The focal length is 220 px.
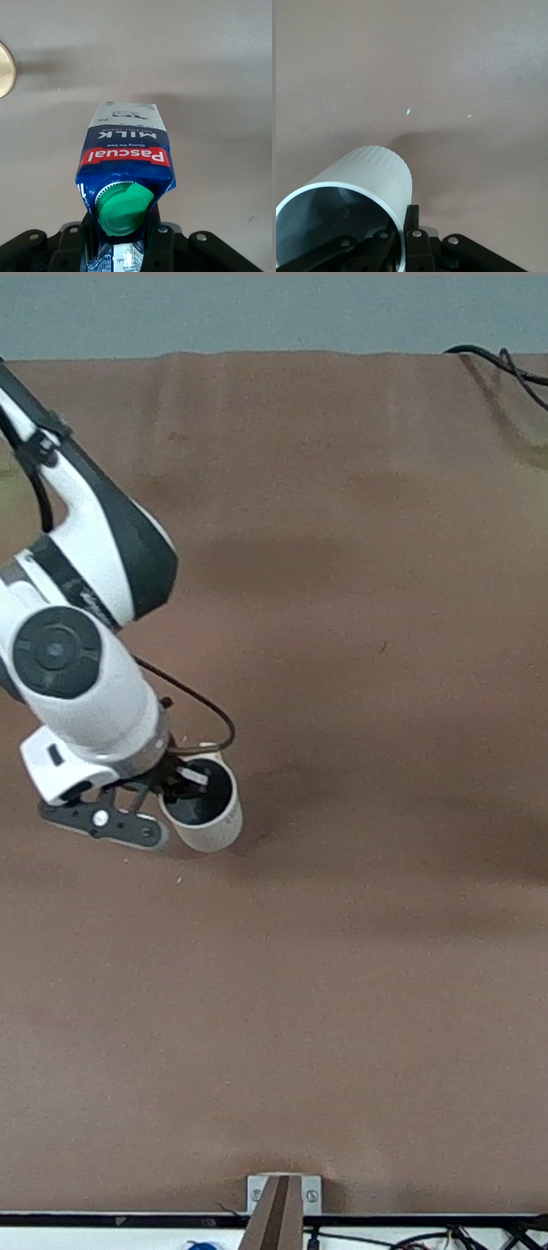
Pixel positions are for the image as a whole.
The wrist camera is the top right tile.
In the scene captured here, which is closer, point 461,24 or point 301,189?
point 301,189

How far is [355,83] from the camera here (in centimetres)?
25.9

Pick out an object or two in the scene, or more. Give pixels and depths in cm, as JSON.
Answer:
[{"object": "cup", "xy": [359, 181], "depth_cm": 12.8}]

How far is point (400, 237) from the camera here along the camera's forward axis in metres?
0.13

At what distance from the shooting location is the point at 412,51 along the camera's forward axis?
24.6 centimetres

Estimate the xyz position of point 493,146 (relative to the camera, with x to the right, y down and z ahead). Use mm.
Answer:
(95, 12, 253)

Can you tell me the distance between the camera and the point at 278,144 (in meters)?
0.28

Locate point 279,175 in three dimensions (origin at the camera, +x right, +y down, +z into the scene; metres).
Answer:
(-0.173, 0.052, 0.291)

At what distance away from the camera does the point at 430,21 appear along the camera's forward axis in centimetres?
23.8

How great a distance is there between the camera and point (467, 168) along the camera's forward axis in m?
0.26

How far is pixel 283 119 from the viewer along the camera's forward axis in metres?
0.28

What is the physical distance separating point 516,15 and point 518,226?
24.4cm

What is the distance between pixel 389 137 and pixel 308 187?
0.15 m

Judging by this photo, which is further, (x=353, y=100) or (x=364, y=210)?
(x=353, y=100)

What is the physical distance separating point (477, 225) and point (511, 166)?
86 millimetres

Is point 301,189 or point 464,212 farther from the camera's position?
point 464,212

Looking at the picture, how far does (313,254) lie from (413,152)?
17.4 cm

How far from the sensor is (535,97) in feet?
0.78
